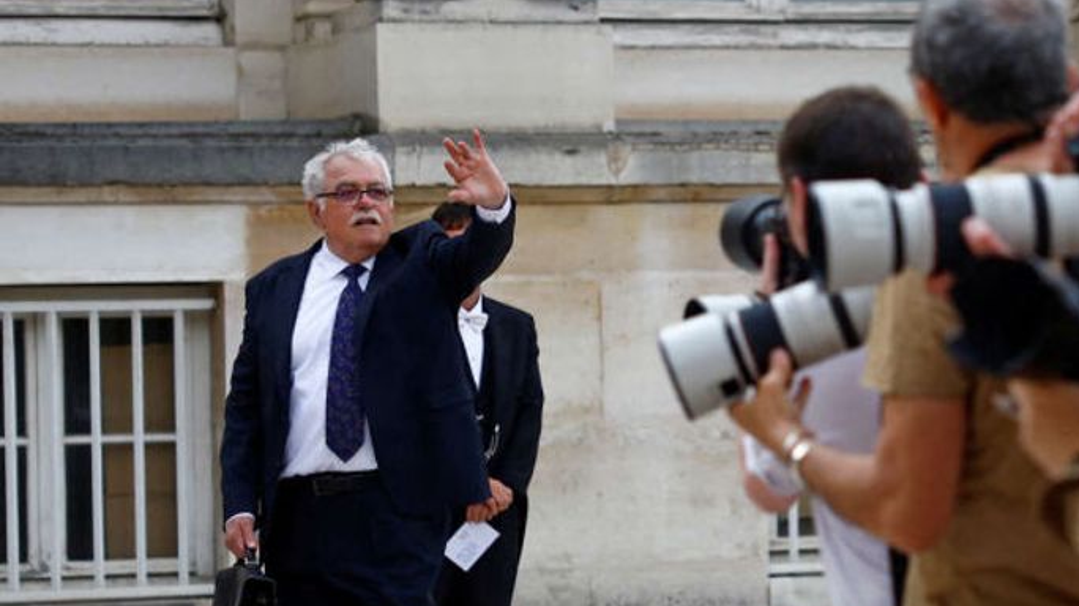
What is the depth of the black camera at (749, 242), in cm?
537.1
